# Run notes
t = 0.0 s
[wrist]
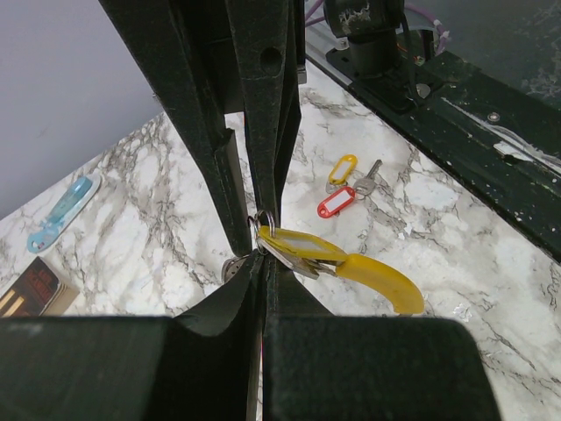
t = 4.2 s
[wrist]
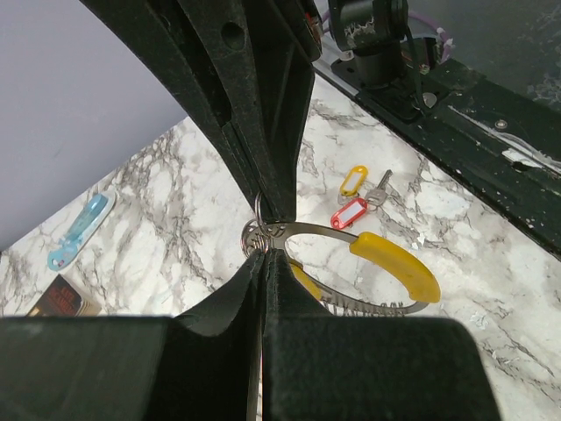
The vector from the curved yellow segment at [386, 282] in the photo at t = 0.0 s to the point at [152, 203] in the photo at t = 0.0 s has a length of 0.44 m.
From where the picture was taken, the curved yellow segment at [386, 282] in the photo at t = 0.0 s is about 0.17 m away.
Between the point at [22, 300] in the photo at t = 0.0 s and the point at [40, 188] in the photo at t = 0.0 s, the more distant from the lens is the point at [40, 188] in the photo at t = 0.0 s.
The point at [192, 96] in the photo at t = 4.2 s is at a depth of 0.13 m.
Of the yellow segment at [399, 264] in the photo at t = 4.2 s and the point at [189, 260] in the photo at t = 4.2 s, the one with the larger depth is the point at [189, 260] in the photo at t = 4.2 s.
